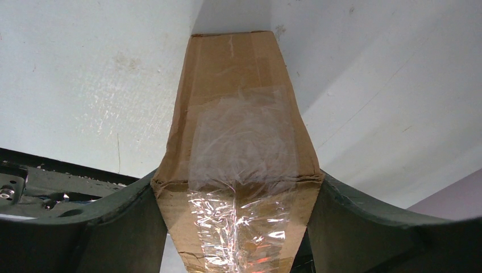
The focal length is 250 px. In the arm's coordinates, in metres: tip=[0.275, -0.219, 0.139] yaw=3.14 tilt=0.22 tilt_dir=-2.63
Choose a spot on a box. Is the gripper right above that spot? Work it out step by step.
Box: pixel (236, 182)
Where the gripper would land: (238, 166)
Error right in the image: about -0.006 m
Error up in the image: about 0.030 m (measured in the arm's xy plane; from this camera angle, the point appears below the landing spot)
Image right, in the arm's axes = (cos(yaw), sin(yaw)) = (cos(3.14), sin(3.14)) = (-1.000, 0.002)
Image up, in the arm's axes = (-sin(yaw), cos(yaw)) = (-0.002, -1.000)
Move = error right * image right + error up * image up = -0.006 * (-1.000, 0.002) + 0.030 * (-0.002, -1.000) = (0.006, -0.030) m
New position = tip + move = (0.275, -0.219) + (0.006, -0.030) = (0.281, -0.249) m
Length of the move = sqrt(0.006^2 + (-0.030)^2) = 0.031 m
Lined up (within 0.02 m)? 0.031 >= 0.02, so no
